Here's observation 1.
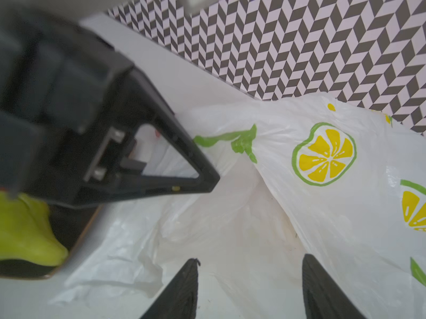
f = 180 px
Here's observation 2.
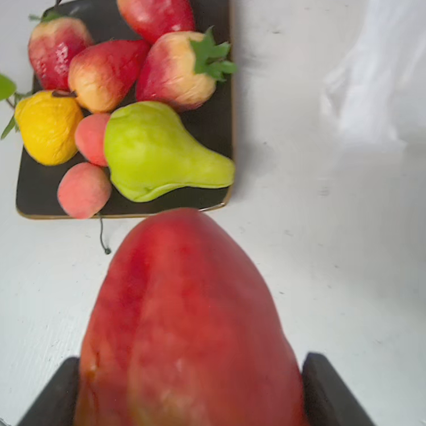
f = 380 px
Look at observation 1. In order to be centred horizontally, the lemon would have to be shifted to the left.
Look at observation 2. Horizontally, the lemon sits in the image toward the left.
